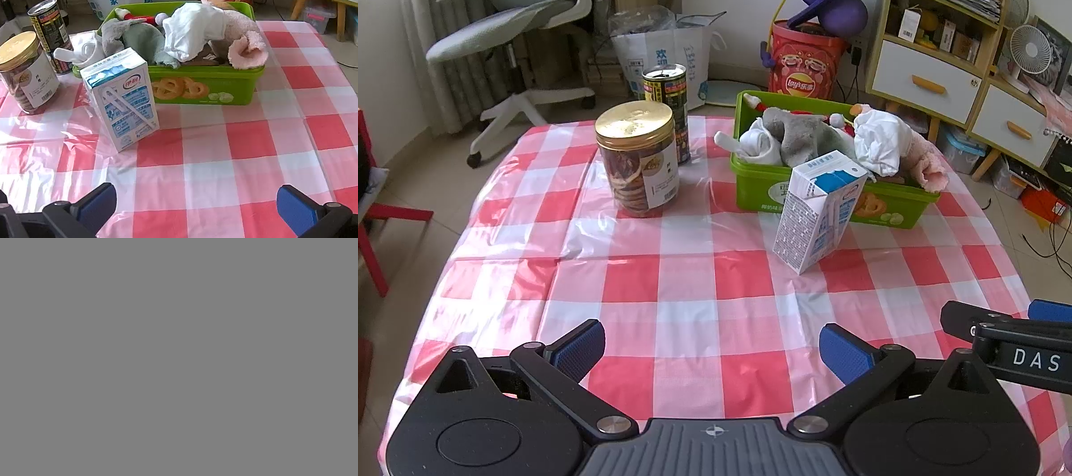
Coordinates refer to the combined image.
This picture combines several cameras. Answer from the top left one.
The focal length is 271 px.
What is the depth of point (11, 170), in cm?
30.4
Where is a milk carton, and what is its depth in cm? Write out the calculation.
Position in the image: (125, 98)
Endpoints: (96, 112), (151, 86)
Size in pixels = √((151 - 96)² + (112 - 86)²) = 61 px
Actual size ≈ 6.4 cm
Depth = focal length × actual size / size in pixels = 271 × 6.4 / 61 = 28.4 cm
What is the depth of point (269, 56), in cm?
42.7
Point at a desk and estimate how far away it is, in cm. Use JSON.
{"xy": [194, 163], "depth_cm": 30.0}
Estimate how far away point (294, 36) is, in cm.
46.9
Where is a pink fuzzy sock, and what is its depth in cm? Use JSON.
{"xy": [248, 47], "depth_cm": 30.8}
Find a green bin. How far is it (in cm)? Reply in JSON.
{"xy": [205, 87], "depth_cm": 33.4}
